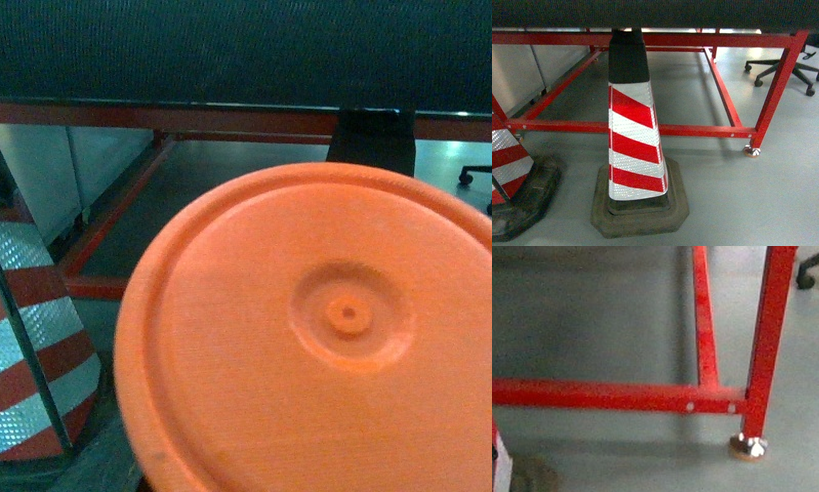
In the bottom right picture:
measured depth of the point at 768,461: 102.8 centimeters
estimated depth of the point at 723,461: 102.6 centimeters
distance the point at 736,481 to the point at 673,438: 16.5 centimeters
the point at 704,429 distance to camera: 109.7 centimeters
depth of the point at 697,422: 111.1 centimeters
